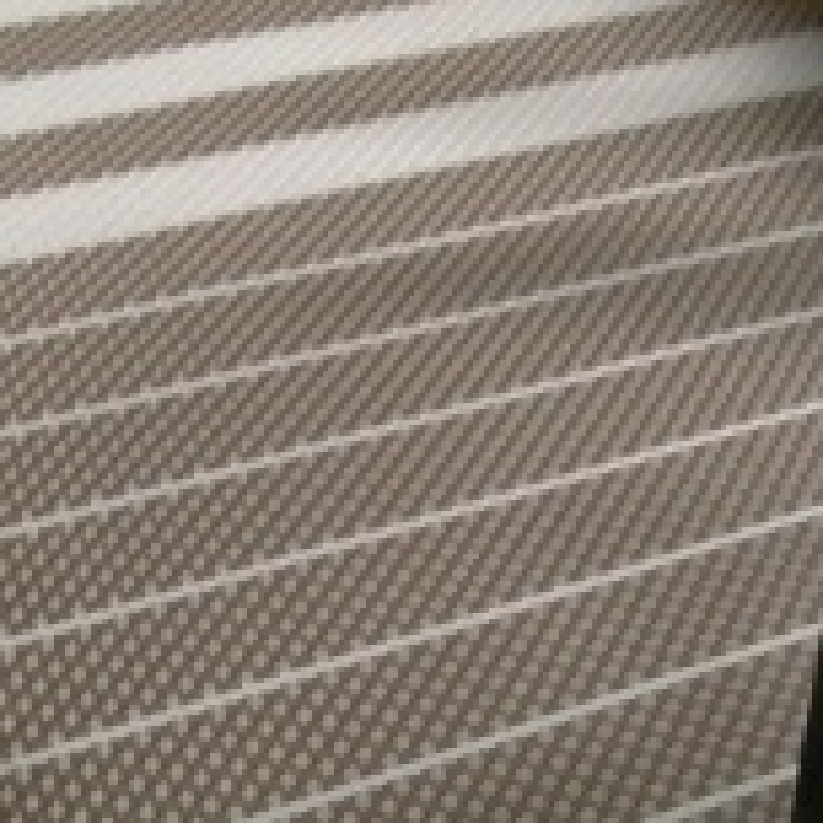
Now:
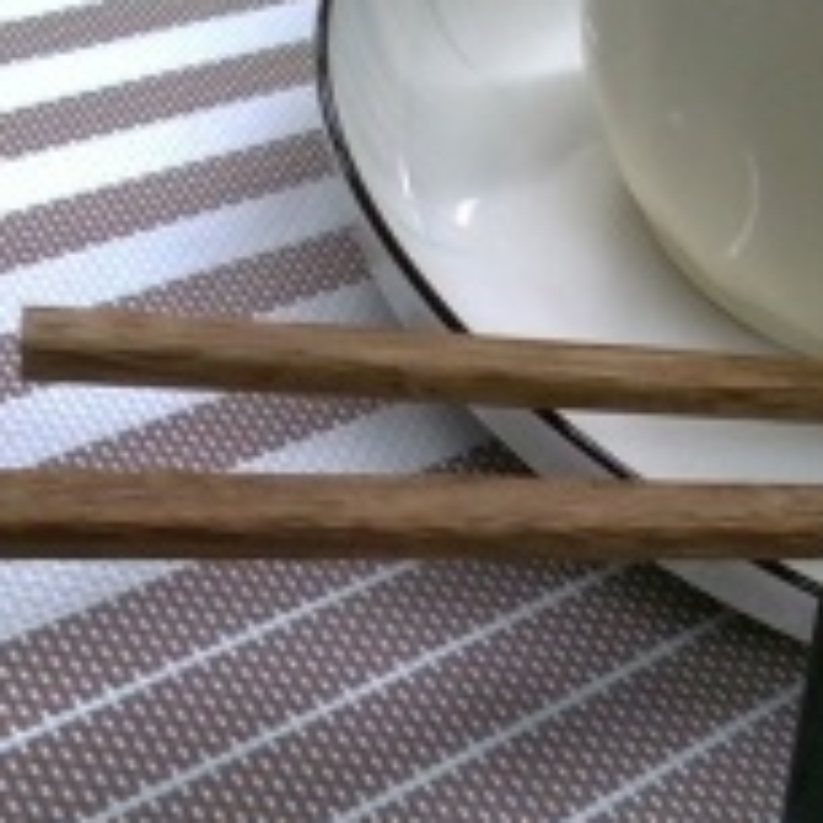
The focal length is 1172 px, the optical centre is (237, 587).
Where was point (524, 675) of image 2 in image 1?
out of view
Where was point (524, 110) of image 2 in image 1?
out of view
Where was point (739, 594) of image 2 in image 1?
out of view
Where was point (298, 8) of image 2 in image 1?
out of view
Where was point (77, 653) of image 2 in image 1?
[512, 184]
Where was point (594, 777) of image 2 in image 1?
out of view
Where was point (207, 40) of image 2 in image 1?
out of view
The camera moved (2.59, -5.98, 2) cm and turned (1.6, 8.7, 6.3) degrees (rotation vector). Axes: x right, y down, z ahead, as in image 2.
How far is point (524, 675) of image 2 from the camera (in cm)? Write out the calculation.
Same point in image 1: out of view, so can't triangulate
Depth by eye: about 14.6 cm
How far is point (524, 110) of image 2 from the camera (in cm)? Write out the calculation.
Same point in image 1: out of view, so can't triangulate
Depth by eye: about 19.5 cm
